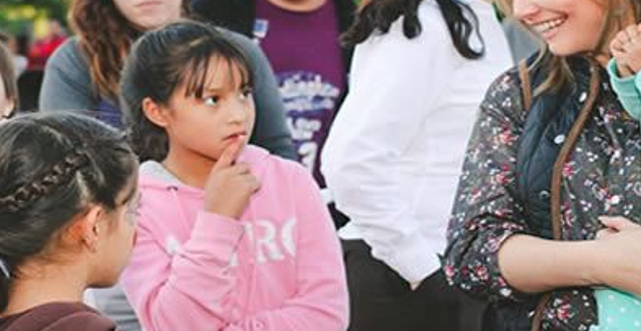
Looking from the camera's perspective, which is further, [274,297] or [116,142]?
[274,297]

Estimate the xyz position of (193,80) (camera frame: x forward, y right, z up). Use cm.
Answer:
(289, -29, 20)

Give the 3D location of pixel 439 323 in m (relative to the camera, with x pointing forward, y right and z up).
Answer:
(3.41, 0.32, -0.42)

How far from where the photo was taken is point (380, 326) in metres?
3.43

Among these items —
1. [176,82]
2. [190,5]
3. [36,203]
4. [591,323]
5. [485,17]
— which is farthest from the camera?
[190,5]

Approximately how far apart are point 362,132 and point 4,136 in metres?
1.48

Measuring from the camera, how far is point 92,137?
210 cm

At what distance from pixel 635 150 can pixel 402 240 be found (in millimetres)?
1054

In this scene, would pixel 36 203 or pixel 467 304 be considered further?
pixel 467 304

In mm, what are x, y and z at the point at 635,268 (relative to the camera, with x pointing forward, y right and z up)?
(2239, 551, -180)

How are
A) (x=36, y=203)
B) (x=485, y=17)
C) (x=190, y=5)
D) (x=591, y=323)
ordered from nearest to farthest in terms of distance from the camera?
(x=36, y=203), (x=591, y=323), (x=485, y=17), (x=190, y=5)

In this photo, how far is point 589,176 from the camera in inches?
94.1

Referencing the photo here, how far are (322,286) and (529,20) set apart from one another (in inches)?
29.4

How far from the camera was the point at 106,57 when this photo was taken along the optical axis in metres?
3.82

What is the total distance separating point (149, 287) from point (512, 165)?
0.81m

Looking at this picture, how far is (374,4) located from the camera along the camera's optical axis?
355 cm

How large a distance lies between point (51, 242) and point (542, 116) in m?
1.01

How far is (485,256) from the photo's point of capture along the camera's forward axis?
8.10ft

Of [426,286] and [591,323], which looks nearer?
[591,323]

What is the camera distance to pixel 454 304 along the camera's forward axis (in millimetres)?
3405

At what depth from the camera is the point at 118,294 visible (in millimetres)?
3033

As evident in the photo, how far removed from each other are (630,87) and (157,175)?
43.2 inches

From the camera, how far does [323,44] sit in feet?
16.2
